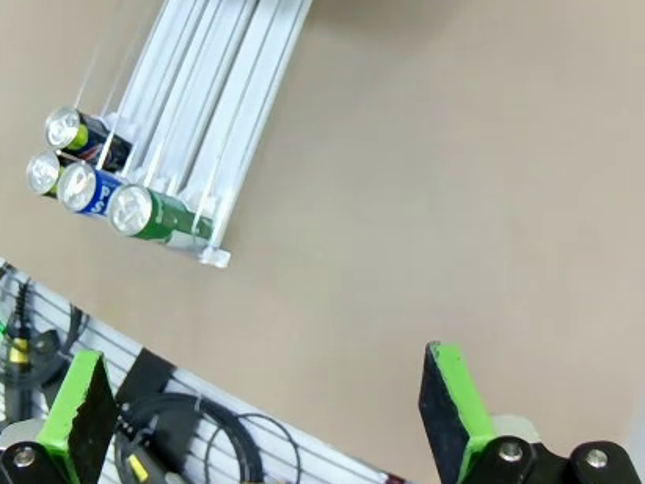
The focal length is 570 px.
Tell me the width of the green can @ [146, 214] in the real world.
0.045 meters
depth from camera for the rack @ [192, 87]
0.707 meters
please estimate depth for the green can @ [146, 214]
0.529 meters
